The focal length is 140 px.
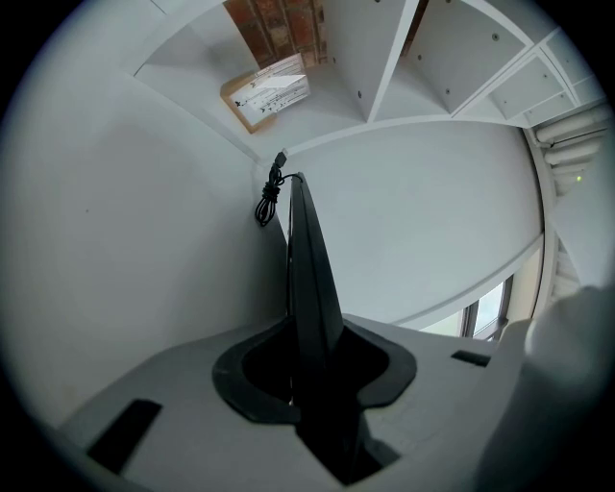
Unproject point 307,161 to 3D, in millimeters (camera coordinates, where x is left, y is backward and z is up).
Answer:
(6, -579, 361)

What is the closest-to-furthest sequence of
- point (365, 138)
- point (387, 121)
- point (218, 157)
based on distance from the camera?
point (218, 157), point (387, 121), point (365, 138)

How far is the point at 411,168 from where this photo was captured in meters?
0.518

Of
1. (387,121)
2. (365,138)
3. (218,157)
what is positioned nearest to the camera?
(218,157)

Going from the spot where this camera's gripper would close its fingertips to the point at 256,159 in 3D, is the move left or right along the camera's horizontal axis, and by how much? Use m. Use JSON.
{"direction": "left", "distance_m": 0.115}

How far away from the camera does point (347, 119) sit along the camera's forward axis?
0.776ft

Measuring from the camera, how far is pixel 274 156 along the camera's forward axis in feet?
0.895

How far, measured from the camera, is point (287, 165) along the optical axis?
591 millimetres

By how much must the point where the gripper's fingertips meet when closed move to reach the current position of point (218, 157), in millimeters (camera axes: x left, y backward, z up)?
(123, -42, 167)

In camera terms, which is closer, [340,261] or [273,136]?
[273,136]

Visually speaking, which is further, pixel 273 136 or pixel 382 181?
pixel 382 181

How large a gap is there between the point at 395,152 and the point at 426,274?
57.7 cm

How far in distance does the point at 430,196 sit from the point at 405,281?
0.402 m

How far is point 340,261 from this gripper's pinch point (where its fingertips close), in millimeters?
523

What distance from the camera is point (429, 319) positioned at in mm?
593

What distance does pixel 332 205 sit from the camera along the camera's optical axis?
1.935 ft

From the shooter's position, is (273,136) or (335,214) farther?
(335,214)

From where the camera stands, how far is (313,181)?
1.926 feet

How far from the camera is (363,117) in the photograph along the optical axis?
0.229 m

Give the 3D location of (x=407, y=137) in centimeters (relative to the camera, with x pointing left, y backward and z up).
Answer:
(-45.6, -49.8, 49.3)

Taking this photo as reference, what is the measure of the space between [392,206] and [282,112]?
0.528 metres

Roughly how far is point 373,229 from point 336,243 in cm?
16.7

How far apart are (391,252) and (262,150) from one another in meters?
0.600

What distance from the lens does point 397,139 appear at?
1.668ft

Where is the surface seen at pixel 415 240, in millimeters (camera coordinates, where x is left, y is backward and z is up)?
(-474, -558, 20)

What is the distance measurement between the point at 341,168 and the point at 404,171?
279mm

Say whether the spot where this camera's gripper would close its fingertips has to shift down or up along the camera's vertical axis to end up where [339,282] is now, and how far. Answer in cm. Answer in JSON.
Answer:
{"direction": "down", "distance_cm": 11.6}
